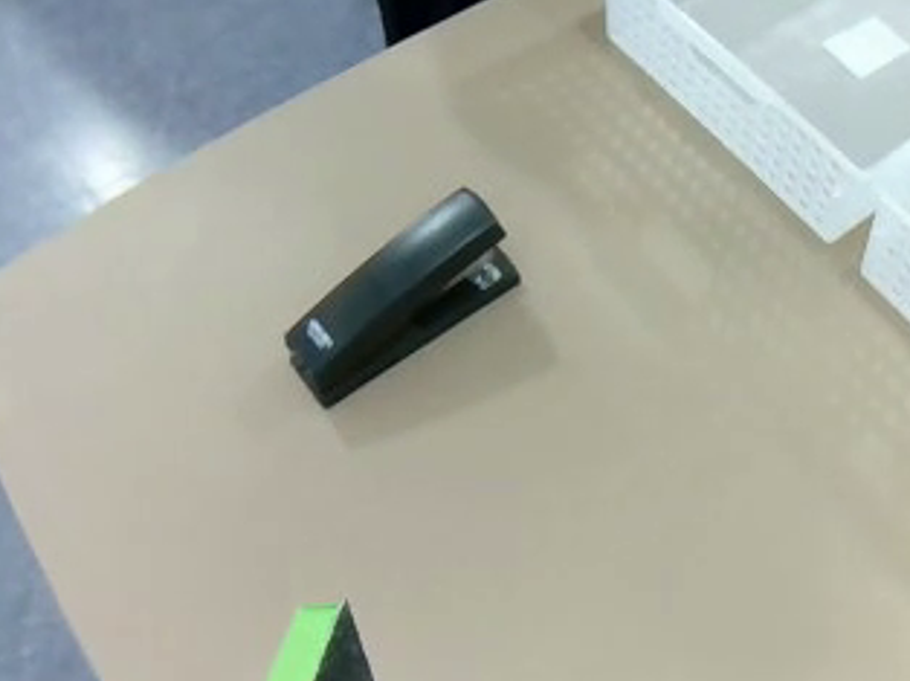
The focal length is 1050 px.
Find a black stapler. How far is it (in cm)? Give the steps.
Location: (441, 268)
Edge pixels: (294, 366), (499, 229)
Apparent size = √((499 − 294)² + (366 − 229)²) = 247 px
Real size ≈ 11.4 cm
Distance = focal length × real size / apparent size = 1050 × 11.4 / 247 = 48.5 cm
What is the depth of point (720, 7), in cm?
64.6
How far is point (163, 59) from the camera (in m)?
1.84
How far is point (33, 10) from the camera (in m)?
1.91
